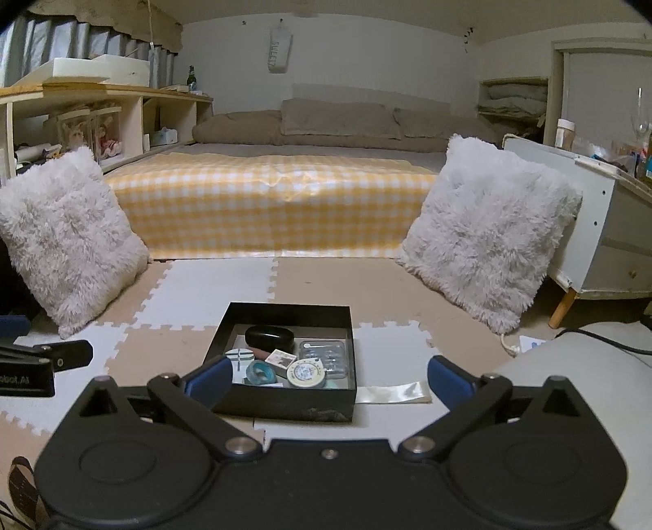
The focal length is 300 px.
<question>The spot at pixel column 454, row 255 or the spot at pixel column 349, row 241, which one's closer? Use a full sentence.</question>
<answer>Of the spot at pixel column 454, row 255 and the spot at pixel column 349, row 241, the one nearer the lens is the spot at pixel column 454, row 255.</answer>
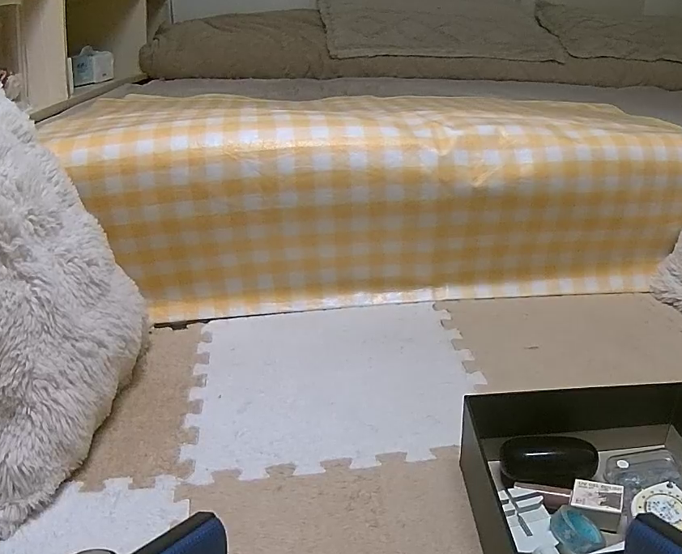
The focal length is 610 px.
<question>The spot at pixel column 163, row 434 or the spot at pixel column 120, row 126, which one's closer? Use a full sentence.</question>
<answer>Of the spot at pixel column 163, row 434 and the spot at pixel column 120, row 126, the one nearer the lens is the spot at pixel column 163, row 434.</answer>
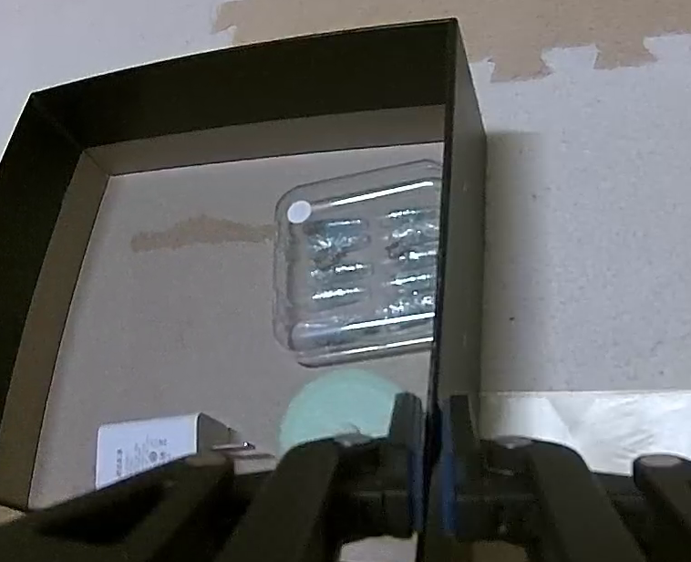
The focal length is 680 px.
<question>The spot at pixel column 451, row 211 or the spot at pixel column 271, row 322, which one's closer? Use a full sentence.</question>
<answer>Of the spot at pixel column 451, row 211 and the spot at pixel column 271, row 322, the one nearer the lens is the spot at pixel column 451, row 211.</answer>
